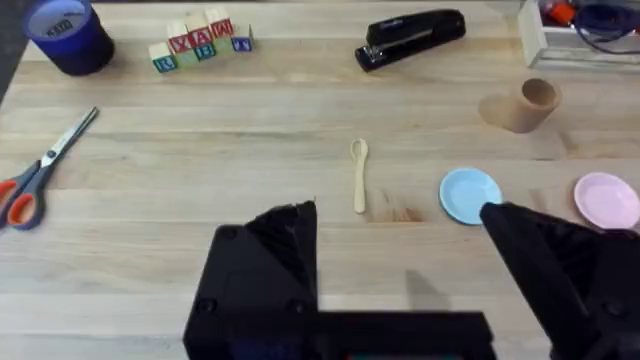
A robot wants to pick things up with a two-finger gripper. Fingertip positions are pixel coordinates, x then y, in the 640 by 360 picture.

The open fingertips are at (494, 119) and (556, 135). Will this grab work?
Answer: No

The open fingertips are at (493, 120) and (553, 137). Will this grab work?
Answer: No

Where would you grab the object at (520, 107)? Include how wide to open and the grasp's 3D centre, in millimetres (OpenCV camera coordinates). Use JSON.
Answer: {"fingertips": [[501, 89], [553, 122]], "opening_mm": 80, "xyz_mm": [290, -108, 504]}

